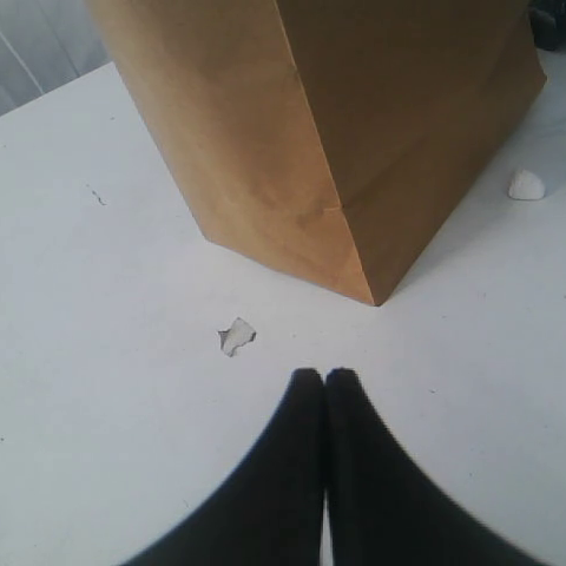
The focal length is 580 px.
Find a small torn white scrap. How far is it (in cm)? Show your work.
Position in the image: (237, 335)
Opposite edges: (219, 348), (249, 325)
Size in pixels = √((249 - 219)² + (348 - 325)²) = 38 px
Actual size ≈ 2.1 cm
Distance = focal length · actual size / size in pixels = 580 · 2.1 / 38 = 32.1 cm
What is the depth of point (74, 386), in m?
0.326
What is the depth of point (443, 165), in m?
0.327
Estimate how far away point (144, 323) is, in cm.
35.1
